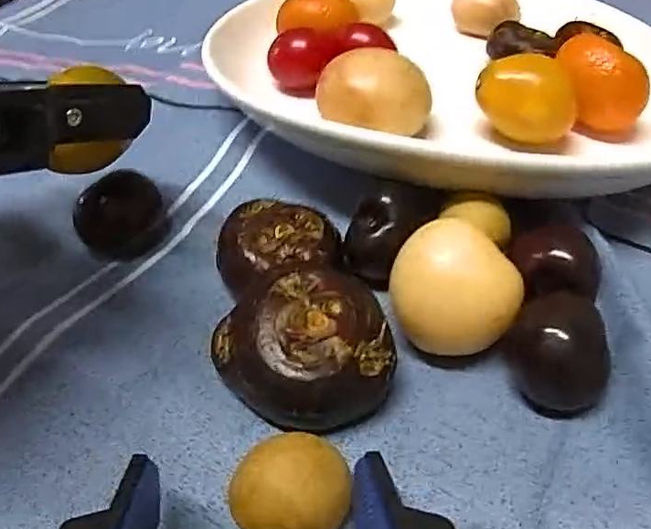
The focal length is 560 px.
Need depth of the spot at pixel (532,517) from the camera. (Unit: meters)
about 0.12 m
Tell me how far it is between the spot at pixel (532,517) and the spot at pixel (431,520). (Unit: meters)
about 0.05 m
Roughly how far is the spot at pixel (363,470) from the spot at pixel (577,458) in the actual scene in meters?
about 0.06 m
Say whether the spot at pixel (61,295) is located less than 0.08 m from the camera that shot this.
no
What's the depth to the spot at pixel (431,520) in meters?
about 0.09 m
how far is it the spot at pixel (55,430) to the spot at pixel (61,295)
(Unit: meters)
about 0.06 m
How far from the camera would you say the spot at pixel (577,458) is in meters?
about 0.13 m
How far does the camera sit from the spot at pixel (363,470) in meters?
about 0.11 m
